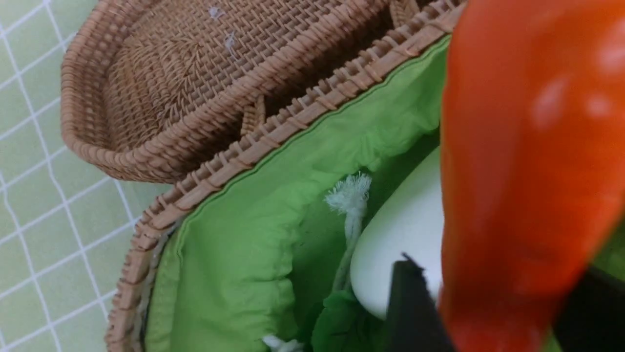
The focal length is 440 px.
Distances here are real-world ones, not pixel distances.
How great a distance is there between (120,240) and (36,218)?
0.082m

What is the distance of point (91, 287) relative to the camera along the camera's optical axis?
1.089 feet

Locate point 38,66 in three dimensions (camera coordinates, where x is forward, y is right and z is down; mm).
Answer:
(370, -232, -96)

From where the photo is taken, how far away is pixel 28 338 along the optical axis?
0.342 m

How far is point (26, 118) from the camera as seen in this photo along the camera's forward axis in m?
0.367

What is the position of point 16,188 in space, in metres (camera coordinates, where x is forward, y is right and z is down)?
(0.362, -0.245, 0.006)

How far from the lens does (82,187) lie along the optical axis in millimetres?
343

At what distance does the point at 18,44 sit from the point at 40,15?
3.2 centimetres

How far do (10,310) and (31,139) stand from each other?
137 mm

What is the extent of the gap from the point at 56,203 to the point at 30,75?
114mm

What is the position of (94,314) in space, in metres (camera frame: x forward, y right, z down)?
(0.329, -0.164, 0.098)

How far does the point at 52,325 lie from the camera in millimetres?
338

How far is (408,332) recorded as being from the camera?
3.18 inches

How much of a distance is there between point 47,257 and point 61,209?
0.039 m

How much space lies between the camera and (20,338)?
1.127 ft

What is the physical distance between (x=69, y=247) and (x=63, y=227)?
1.7 centimetres

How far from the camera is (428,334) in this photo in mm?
80

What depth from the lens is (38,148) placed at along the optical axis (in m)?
0.360
